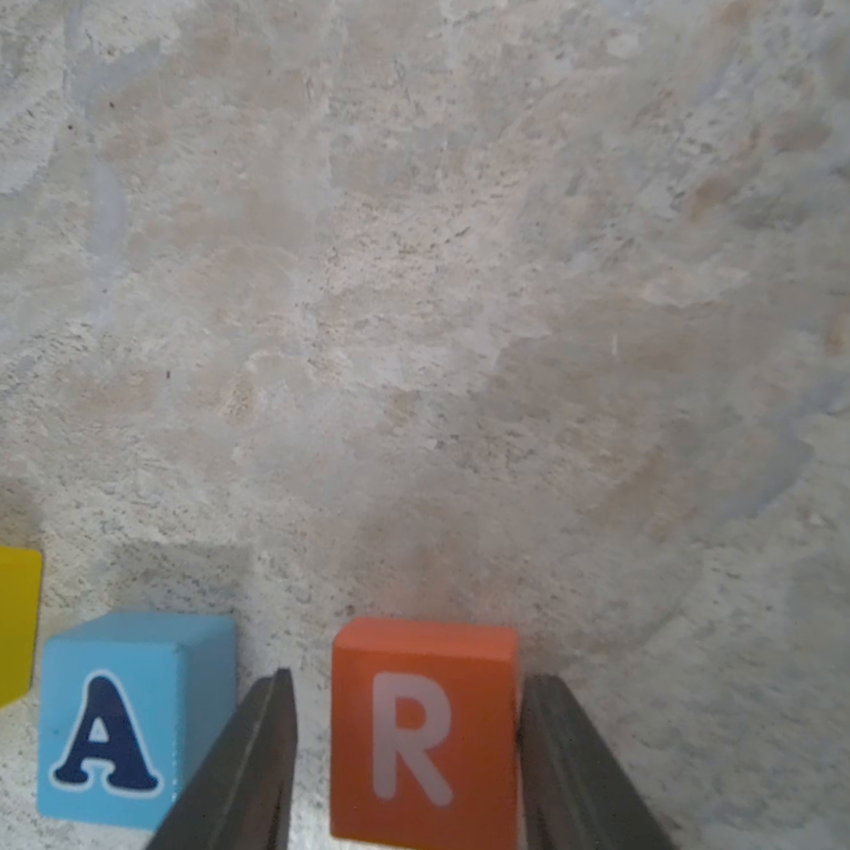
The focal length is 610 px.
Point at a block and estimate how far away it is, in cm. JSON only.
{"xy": [425, 680], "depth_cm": 8.9}
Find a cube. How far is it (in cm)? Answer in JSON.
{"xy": [138, 676], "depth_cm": 10.9}
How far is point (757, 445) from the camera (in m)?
0.11
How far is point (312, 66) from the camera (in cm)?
13.5
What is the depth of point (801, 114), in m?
0.11
